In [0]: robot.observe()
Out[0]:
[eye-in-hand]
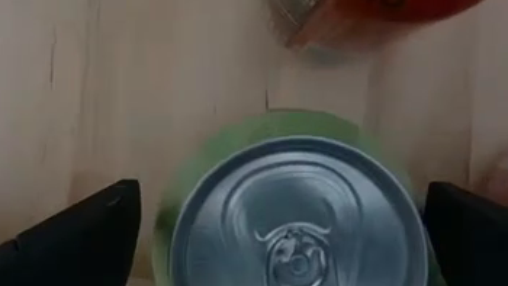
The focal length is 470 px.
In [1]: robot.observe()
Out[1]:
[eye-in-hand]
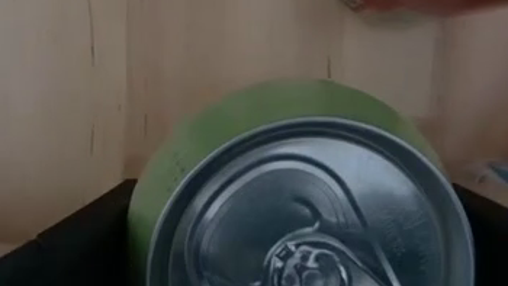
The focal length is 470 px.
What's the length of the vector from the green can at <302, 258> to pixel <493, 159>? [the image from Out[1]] 162 mm
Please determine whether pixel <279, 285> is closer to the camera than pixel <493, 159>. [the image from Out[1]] yes
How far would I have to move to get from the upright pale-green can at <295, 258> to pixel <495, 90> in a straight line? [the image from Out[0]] 166 mm
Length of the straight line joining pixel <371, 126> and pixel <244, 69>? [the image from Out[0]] 64 mm
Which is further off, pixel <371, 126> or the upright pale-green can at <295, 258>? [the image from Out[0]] pixel <371, 126>
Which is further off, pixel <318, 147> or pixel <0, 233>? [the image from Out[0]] pixel <0, 233>
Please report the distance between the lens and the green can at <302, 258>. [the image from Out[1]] 83 mm
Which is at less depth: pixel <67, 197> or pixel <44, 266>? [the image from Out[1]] pixel <44, 266>
